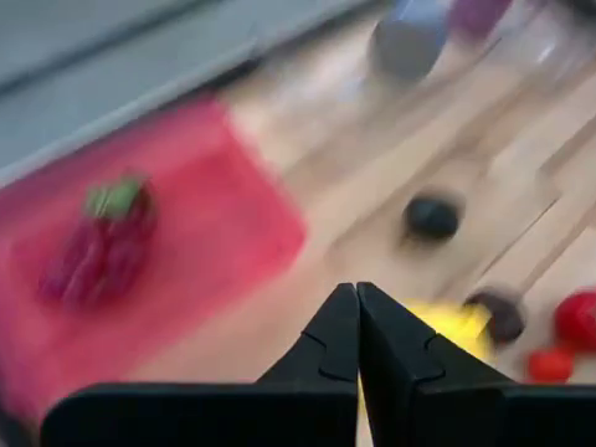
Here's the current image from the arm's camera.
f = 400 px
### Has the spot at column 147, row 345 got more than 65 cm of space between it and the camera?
No.

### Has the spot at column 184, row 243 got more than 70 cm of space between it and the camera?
No.

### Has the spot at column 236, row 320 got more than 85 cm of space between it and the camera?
No.

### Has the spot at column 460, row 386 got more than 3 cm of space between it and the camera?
Yes.

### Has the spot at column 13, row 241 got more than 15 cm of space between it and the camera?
Yes.

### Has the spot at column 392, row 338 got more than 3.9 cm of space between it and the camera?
Yes.

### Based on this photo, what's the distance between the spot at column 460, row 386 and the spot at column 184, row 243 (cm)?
38.4 cm.

